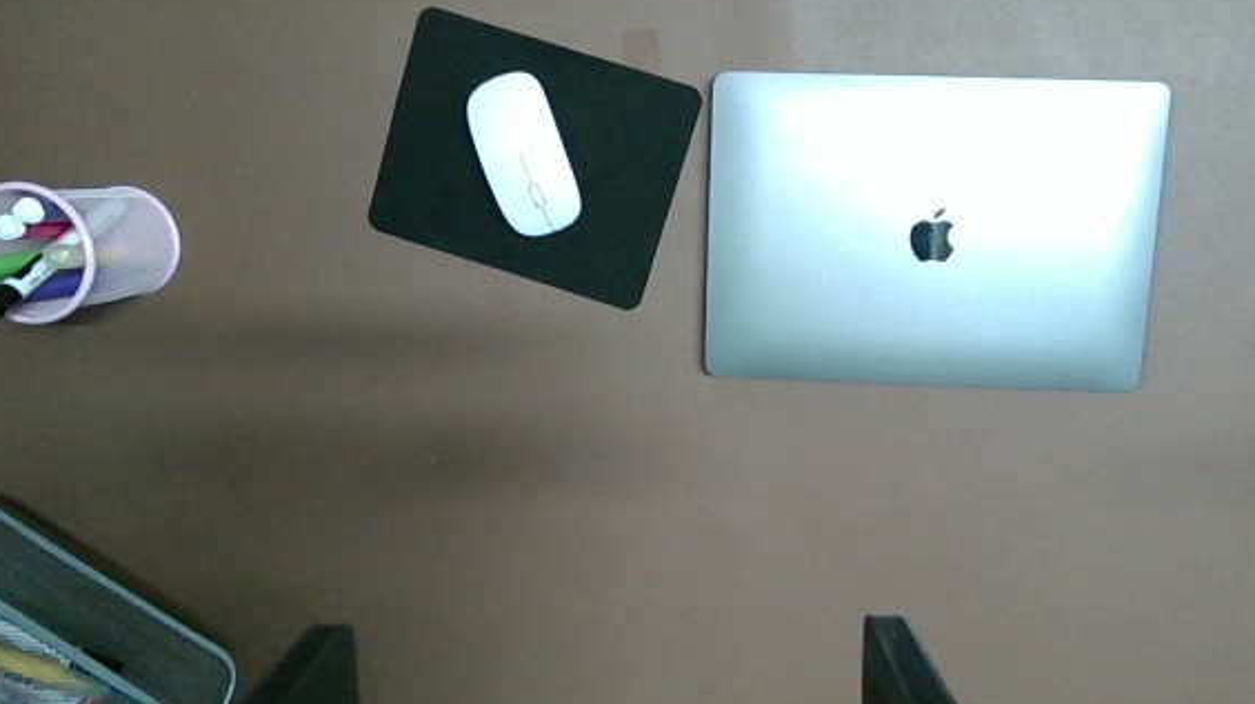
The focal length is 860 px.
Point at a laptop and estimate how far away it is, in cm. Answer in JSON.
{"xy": [916, 227], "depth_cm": 58.7}
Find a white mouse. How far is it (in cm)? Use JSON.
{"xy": [520, 149], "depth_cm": 58.0}
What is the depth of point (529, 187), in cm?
58.4
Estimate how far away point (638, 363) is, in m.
0.619
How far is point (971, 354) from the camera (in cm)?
59.6
